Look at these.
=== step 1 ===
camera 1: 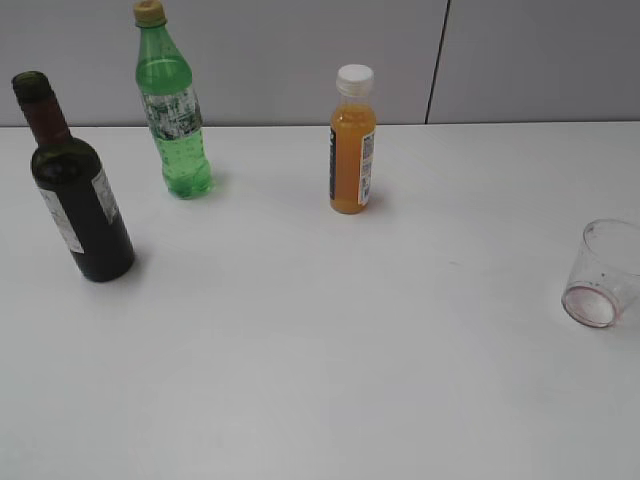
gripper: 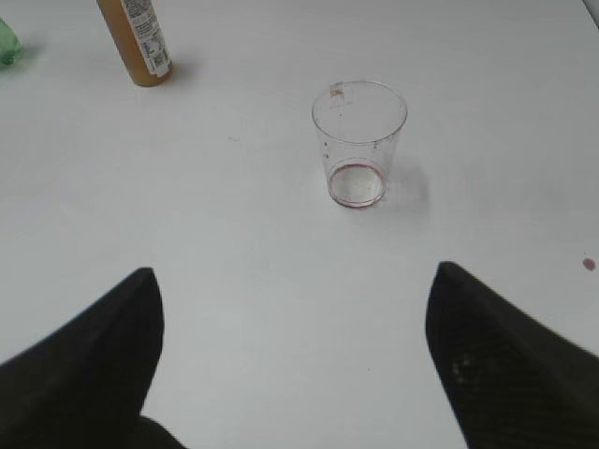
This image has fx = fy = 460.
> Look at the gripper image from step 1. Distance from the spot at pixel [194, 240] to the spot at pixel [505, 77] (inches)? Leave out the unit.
14.3
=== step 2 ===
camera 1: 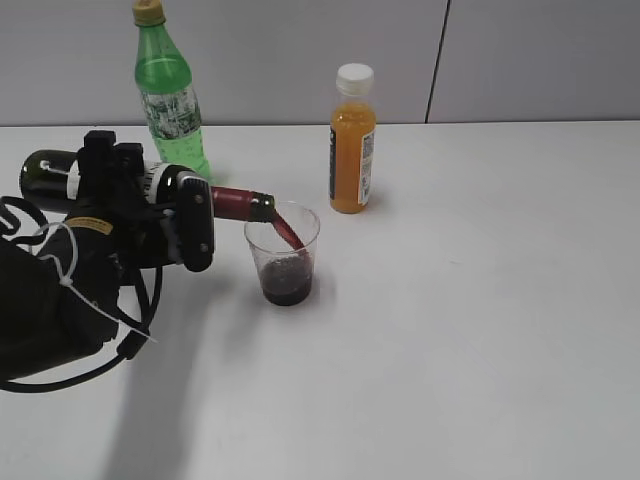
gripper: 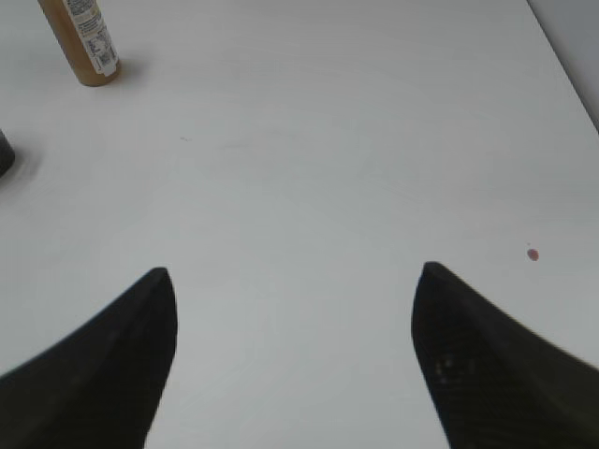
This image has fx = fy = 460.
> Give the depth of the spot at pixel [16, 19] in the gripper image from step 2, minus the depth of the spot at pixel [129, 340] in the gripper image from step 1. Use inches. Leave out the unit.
19.5
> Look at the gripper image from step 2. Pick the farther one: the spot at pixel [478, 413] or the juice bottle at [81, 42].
juice bottle at [81, 42]
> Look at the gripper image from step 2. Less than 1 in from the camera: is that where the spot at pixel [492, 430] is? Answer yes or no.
No.
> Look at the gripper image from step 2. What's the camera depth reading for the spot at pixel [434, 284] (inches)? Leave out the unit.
4.2
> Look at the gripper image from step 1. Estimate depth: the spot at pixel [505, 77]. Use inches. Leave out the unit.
19.3
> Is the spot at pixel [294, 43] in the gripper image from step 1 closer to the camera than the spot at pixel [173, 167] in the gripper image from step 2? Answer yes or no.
No.
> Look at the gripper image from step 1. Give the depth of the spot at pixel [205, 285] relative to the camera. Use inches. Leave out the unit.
14.5
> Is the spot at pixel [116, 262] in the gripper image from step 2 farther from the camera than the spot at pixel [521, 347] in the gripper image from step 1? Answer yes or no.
Yes.
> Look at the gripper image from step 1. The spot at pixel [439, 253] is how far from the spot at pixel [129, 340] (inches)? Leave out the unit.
12.2
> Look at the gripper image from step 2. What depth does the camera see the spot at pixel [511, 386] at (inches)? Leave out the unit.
2.9
